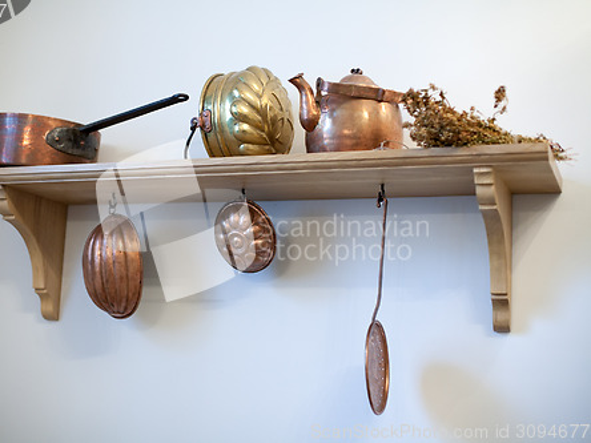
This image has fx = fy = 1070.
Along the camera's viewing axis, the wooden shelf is 2.08 meters out.
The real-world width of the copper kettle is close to 0.19 meters.
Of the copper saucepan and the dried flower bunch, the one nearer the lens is the dried flower bunch.
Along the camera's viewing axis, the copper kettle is 2.03 meters out.
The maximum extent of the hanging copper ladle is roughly 0.44 meters.
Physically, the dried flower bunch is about 0.30 meters in length.
